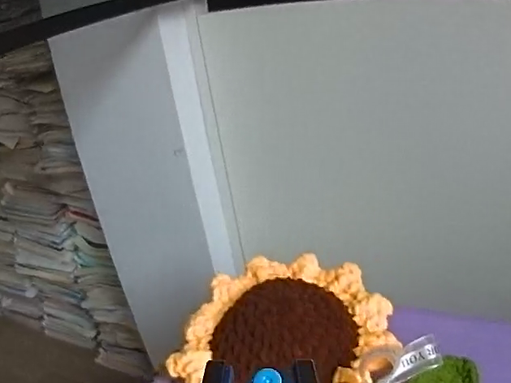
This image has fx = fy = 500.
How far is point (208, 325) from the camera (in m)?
0.48
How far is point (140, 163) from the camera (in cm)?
77.6
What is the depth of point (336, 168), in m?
0.71
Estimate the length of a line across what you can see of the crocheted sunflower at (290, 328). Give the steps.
True span: about 19.3 cm
Edges: (185, 333), (387, 324)
Span in pixels = sqrt((387 - 185)^2 + (333 - 324)^2) = 202 px
